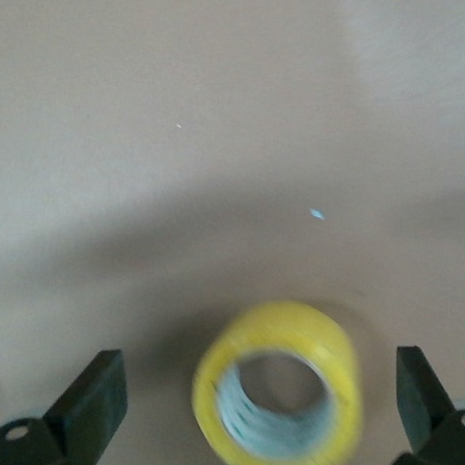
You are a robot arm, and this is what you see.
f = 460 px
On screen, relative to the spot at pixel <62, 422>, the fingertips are higher.
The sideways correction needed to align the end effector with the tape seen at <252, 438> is 0.6 in left.
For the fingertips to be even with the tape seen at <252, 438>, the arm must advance 5.1 in.
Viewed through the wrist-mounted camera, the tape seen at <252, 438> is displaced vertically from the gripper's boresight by 4.9 in down.
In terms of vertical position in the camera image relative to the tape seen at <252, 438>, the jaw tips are further up.
